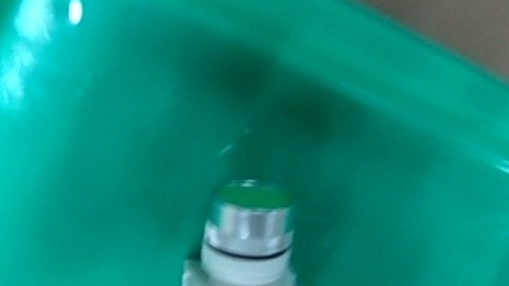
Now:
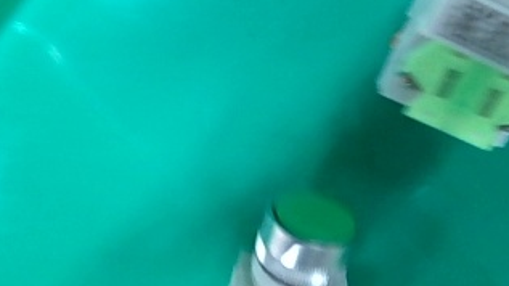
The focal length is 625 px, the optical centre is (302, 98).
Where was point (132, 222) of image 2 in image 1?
out of view
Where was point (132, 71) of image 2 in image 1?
out of view
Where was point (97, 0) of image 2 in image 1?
out of view
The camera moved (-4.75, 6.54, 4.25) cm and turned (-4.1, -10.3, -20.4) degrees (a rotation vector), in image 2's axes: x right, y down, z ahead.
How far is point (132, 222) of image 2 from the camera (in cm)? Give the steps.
Same point in image 1: out of view, so can't triangulate
Estimated depth ~ 20.6 cm
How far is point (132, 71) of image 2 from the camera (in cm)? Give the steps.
Same point in image 1: out of view, so can't triangulate
Estimated depth ~ 18.7 cm
